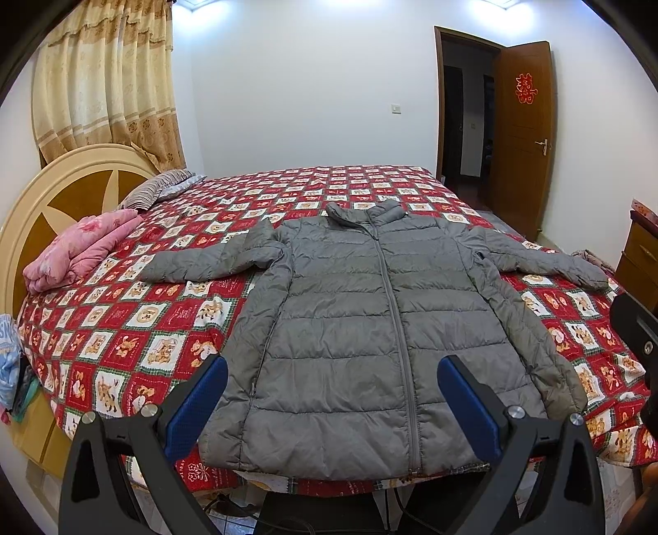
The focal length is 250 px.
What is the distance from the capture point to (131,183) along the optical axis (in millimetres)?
1286

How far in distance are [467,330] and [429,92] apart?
2.57 metres

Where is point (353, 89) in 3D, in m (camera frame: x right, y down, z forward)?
(0.214, -1.824, 1.897)

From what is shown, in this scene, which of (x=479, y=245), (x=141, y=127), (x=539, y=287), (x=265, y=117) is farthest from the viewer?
(x=265, y=117)

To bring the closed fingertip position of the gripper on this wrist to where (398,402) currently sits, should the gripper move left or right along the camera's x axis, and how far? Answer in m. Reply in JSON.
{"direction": "right", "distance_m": 0.075}

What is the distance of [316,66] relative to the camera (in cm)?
175.9

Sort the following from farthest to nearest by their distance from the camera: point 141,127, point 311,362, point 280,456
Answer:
point 141,127
point 311,362
point 280,456

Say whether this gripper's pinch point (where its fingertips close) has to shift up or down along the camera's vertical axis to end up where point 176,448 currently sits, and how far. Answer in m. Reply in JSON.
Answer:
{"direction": "down", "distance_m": 0.019}

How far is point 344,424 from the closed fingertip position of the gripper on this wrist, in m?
0.16

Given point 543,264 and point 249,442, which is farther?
point 543,264

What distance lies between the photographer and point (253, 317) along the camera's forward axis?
0.36 metres

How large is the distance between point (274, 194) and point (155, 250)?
1.826 ft

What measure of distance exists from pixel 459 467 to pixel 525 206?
2.65 meters

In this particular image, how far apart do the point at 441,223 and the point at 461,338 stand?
15.41 inches

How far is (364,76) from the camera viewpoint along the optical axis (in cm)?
180.5

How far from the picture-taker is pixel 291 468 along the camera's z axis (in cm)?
20.2

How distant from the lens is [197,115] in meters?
1.99

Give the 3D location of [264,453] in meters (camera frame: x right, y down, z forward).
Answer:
(-0.070, 0.178, 0.211)

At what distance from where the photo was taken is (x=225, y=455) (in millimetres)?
204

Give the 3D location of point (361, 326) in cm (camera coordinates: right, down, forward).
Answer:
(4.2, 6.3, 34.9)

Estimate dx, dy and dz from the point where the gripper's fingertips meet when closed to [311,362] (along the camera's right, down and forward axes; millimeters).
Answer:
(-25, 68, 176)

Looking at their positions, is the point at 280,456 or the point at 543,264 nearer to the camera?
the point at 280,456

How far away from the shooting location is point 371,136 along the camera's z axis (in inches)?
85.10

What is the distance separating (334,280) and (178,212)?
945mm

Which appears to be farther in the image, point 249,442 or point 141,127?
point 141,127

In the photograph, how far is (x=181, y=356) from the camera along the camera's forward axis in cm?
32.3

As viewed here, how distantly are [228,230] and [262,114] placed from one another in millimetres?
2018
